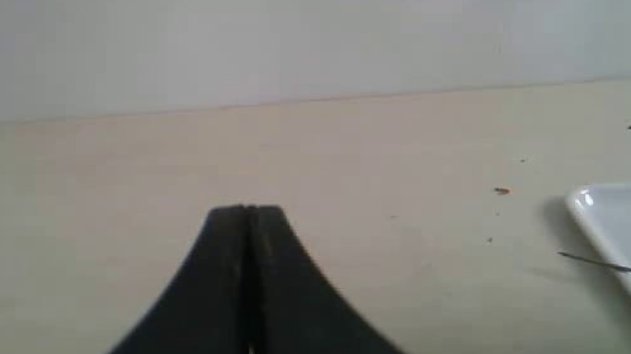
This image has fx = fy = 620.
Tell the distance of the fingers tips to the tray at (613,213).
A. 65.1 cm
B. 44.9 cm
Answer:
B. 44.9 cm
